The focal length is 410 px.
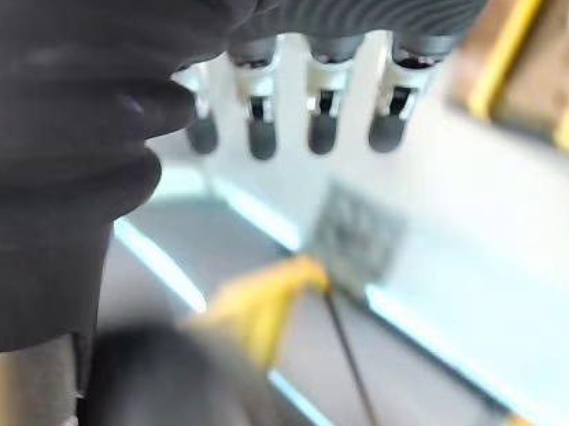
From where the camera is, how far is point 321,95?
0.180 meters

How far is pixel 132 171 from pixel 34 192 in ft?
0.056

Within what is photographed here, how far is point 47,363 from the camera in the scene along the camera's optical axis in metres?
0.082

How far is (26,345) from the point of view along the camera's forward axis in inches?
3.02

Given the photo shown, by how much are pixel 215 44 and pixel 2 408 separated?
0.262ft

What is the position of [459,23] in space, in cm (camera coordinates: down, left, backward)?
(-4.7, -4.3, -10.3)

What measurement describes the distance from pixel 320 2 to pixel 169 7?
0.040m

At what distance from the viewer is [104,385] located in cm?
12.8

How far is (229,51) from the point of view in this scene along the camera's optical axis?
0.451ft

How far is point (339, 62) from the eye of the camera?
153 millimetres

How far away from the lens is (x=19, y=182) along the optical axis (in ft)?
0.192

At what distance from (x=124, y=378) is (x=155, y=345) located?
15 millimetres

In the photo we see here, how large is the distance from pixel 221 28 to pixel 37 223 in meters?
0.043

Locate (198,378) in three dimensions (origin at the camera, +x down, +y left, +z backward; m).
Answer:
(0.056, 0.029, -0.140)

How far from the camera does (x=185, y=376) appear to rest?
0.139m

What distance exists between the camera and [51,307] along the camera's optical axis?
0.075m

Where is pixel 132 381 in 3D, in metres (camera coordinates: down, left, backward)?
(0.054, 0.049, -0.131)
